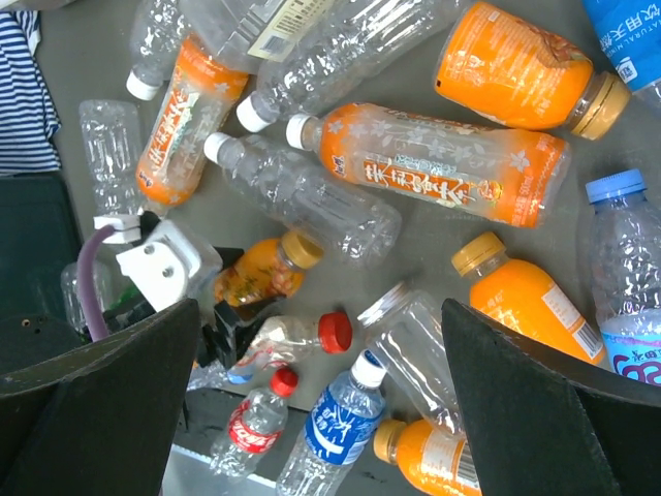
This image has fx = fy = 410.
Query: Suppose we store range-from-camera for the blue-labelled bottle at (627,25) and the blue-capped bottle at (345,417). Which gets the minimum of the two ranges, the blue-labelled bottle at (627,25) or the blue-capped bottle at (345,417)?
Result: The blue-labelled bottle
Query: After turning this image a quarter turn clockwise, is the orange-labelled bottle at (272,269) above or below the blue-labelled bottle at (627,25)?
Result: Above
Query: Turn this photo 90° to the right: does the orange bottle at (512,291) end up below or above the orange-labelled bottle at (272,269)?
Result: Below
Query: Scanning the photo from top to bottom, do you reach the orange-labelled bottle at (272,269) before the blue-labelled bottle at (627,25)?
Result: No
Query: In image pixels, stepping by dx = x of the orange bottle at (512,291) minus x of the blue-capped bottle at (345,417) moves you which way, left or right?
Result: Right
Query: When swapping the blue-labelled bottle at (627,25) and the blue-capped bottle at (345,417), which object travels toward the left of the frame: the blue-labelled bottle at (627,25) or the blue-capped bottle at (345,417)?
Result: The blue-labelled bottle
